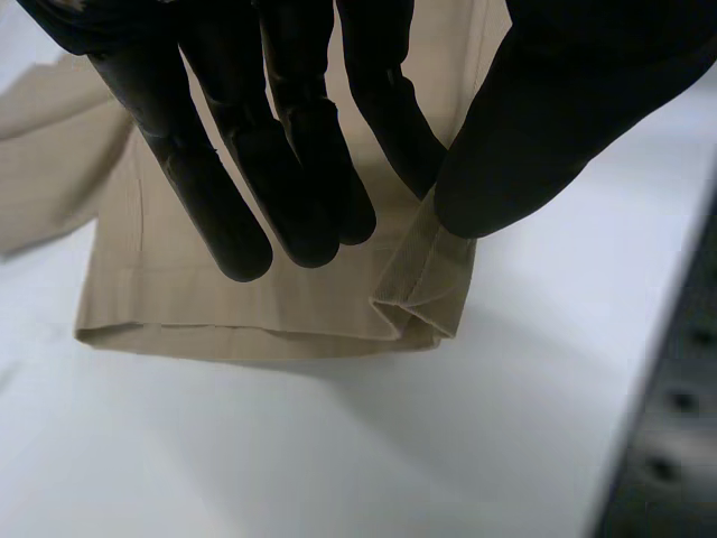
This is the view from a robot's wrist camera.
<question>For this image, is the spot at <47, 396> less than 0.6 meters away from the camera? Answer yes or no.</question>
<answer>yes</answer>
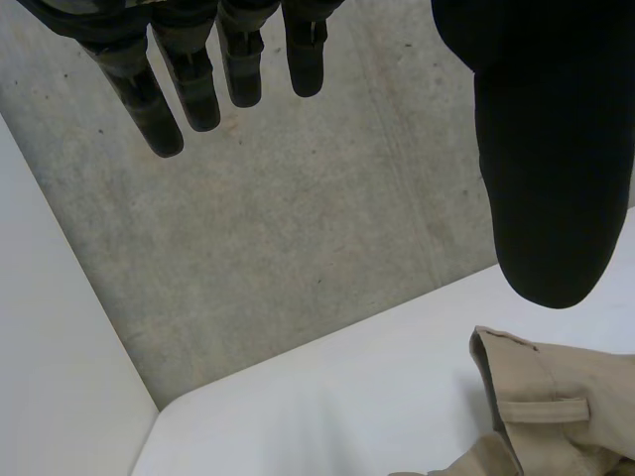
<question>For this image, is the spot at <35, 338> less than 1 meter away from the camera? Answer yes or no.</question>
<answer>yes</answer>
